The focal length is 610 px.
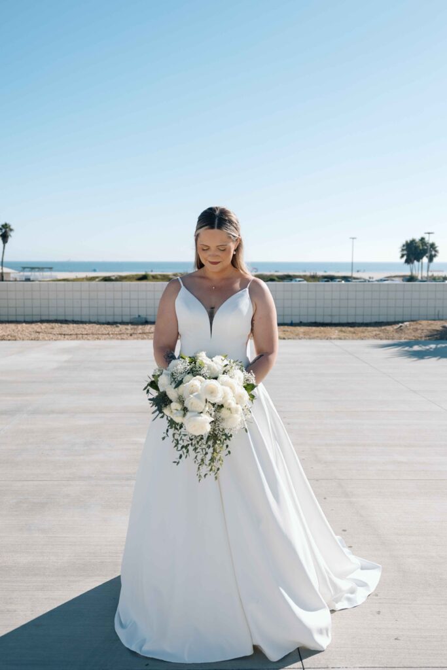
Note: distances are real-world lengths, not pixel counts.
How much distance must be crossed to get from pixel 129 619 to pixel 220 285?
1.57 m

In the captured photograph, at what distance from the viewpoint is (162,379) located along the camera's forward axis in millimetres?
2455

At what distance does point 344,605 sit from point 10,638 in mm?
1522

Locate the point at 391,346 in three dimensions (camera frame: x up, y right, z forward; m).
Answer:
(-0.22, 3.17, 11.52)

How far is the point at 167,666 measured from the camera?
2.48m

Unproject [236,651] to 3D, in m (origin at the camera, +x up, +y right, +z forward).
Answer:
(-1.31, 0.05, 2.51)

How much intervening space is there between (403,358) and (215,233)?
8.00 meters

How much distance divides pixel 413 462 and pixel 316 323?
990cm

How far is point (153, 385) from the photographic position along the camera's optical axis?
255cm

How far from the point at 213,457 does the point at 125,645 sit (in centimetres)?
93

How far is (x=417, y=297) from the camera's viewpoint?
14758 mm

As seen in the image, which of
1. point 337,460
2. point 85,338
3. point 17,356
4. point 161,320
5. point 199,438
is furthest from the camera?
point 85,338

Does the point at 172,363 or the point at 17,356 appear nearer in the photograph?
the point at 172,363

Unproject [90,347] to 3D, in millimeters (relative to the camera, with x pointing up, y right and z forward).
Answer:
(-237, -2466, 11297)

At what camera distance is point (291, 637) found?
100 inches

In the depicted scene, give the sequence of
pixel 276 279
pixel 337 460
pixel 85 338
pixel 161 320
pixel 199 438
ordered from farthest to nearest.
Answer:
pixel 276 279 → pixel 85 338 → pixel 337 460 → pixel 161 320 → pixel 199 438

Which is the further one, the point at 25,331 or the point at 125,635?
the point at 25,331

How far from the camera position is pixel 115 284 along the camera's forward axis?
14.5 meters

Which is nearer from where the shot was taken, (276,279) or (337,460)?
(337,460)

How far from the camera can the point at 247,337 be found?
2893 millimetres

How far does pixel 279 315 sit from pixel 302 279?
105 feet

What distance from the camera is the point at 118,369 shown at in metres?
9.10

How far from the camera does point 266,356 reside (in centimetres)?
281
